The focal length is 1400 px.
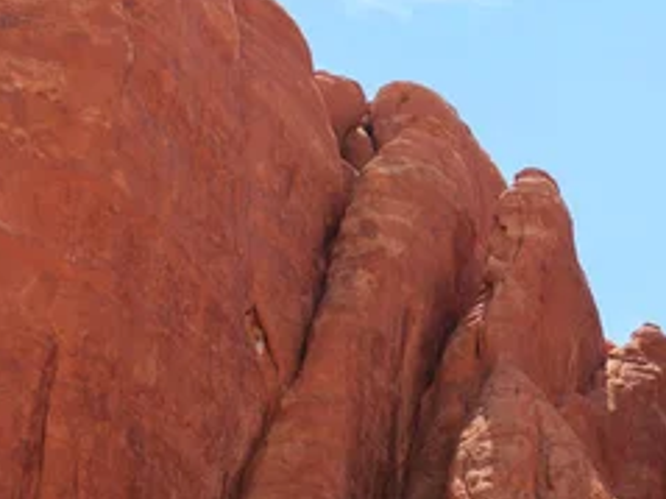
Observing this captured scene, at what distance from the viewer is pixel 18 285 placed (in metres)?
23.9

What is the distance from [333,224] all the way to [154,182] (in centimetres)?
754

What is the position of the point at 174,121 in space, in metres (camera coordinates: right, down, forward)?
(-3.21, -2.59, 28.45)

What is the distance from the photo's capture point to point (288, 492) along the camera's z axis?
1053 inches

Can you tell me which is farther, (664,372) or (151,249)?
(664,372)

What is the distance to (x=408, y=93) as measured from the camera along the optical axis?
3973 centimetres

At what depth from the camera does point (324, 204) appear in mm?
33768

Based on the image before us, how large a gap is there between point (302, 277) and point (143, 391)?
7.03 metres

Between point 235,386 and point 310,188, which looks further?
point 310,188

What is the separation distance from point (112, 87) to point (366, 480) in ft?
30.9

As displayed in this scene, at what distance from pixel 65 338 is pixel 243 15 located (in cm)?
1277

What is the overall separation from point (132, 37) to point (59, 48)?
1.72 m

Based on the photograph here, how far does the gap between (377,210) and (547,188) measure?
5.76 m

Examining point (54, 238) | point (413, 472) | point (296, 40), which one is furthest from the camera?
point (296, 40)

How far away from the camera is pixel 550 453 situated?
27.6 meters

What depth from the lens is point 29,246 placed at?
24412 mm

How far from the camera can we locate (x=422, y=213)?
3364cm

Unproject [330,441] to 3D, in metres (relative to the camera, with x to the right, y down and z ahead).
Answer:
(-0.05, 3.83, 27.77)

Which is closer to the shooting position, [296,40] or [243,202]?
[243,202]

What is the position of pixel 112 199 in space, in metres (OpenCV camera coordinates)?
(-4.06, -0.92, 26.01)

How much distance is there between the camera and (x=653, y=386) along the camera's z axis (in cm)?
3753

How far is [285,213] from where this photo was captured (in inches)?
1254

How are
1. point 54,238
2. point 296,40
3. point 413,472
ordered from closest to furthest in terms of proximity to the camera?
1. point 54,238
2. point 413,472
3. point 296,40
